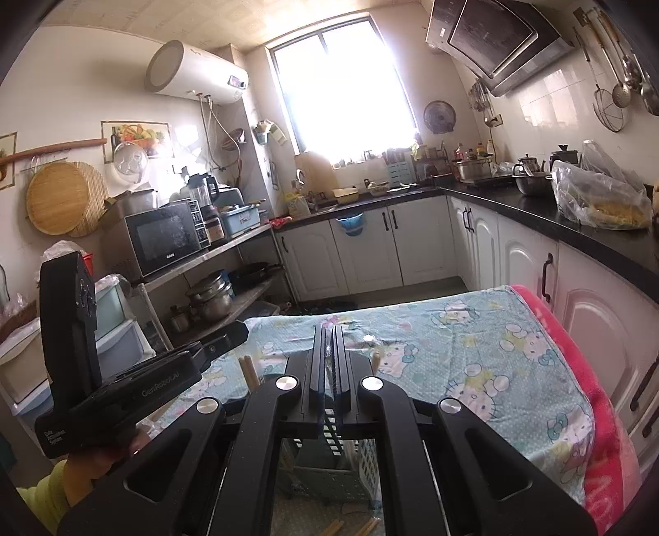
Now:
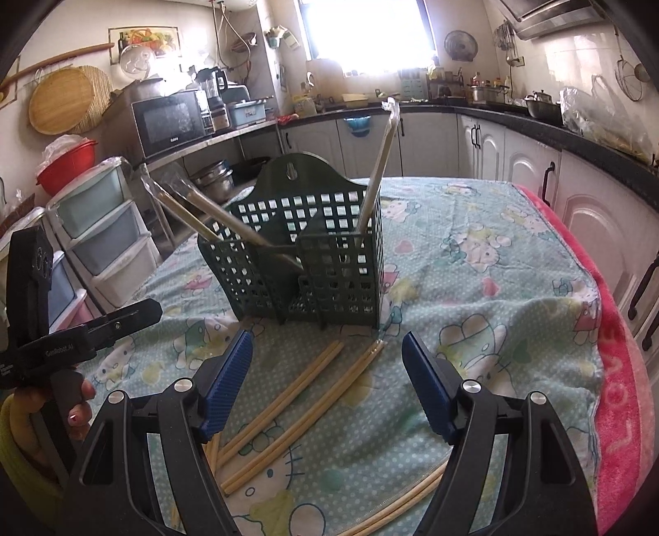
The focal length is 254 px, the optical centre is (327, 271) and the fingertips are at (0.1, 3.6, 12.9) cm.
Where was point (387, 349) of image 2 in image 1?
[381, 524]
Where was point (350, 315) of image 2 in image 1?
[347, 499]
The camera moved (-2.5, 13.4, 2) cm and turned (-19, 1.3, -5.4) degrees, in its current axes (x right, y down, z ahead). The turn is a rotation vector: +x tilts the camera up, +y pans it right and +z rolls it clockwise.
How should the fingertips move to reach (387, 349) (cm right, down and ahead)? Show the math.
Same point in image 1: (381, 524)
Lens distortion: too large to triangulate
Depth by eye ≈ 22.1 cm
Right of the camera ≈ 5.6 cm
Down from the camera ≈ 7.2 cm
From the fingertips = (right, down, depth) - fingertips = (5.6, 7.2, 22.1) - (0.1, 3.6, 12.9) = (5.5, 3.6, 9.2) cm
Would the fingertips close on that exact spot? no
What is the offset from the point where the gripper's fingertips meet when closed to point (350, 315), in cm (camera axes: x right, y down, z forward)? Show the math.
Same point in image 1: (347, 499)
Lens distortion: too large to triangulate
Depth by eye ≈ 24.6 cm
Right of the camera = (x - centre x) · depth / focal length = (350 - 327) · 24.6 / 254 = 2.2 cm
Down from the camera = (y - centre y) · depth / focal length = (315 - 271) · 24.6 / 254 = 4.3 cm
From the fingertips = (right, down, depth) - fingertips = (2.2, 4.3, 24.6) - (0.1, 3.6, 12.9) = (2.1, 0.7, 11.7) cm
Would the fingertips close on that exact spot? no
